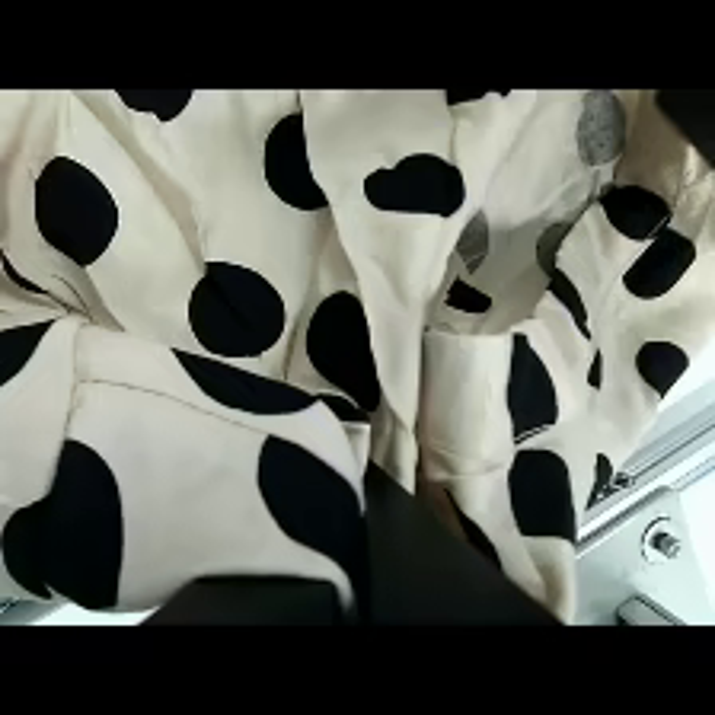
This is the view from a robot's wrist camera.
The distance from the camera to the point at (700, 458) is 30.9 centimetres.
